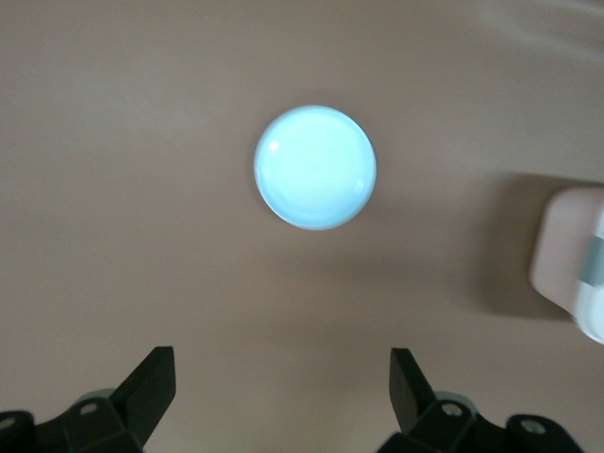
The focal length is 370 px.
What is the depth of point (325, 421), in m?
0.681
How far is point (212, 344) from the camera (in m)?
0.634
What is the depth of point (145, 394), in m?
0.124
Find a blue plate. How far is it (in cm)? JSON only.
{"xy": [315, 158], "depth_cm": 57.6}
